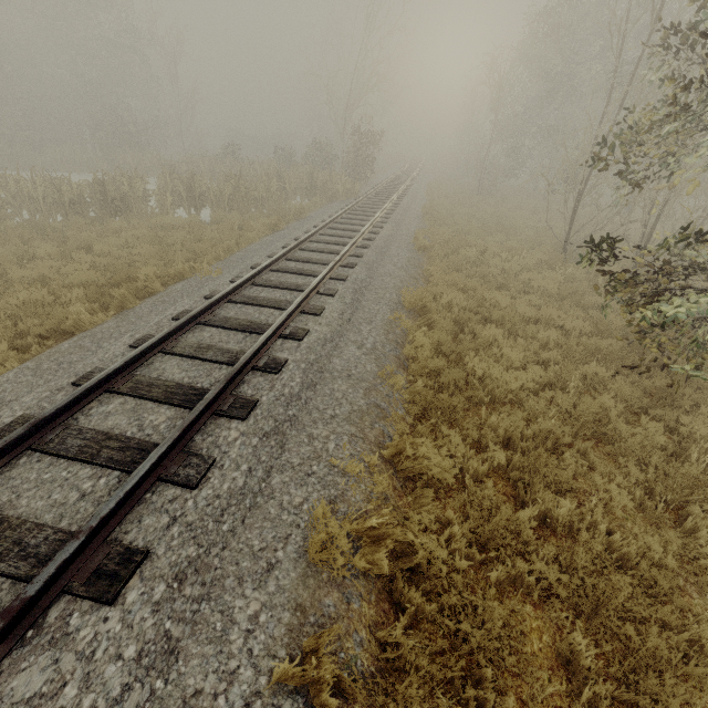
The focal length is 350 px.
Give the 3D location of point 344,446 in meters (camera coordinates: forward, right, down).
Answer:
(4.23, -0.11, 1.10)

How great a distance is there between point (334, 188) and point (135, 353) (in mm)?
19848

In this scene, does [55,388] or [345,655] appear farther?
[55,388]

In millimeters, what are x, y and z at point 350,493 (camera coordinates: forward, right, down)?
(3828, -42, 1513)

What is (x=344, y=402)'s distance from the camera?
502 cm

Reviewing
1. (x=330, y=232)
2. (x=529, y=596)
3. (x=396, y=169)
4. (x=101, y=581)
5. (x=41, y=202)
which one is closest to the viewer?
(x=101, y=581)

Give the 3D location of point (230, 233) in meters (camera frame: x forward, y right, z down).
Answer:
(12.16, -4.24, -4.12)

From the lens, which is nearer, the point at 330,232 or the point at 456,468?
the point at 456,468

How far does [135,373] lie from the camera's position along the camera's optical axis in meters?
5.07

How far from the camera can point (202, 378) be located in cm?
505

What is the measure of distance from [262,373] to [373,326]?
8.64 feet

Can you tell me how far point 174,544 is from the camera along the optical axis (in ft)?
10.0

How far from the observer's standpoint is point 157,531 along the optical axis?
3.13 metres

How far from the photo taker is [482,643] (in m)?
2.77

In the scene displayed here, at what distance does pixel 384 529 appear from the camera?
10.9 ft

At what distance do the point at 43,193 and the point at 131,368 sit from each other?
14.6 m

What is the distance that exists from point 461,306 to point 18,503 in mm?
8362

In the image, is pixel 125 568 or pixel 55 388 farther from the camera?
pixel 55 388

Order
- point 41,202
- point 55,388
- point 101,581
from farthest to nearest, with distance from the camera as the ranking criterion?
point 41,202
point 55,388
point 101,581

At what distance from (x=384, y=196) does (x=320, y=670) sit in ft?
72.1

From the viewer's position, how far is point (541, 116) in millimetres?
25312

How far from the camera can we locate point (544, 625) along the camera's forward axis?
129 inches
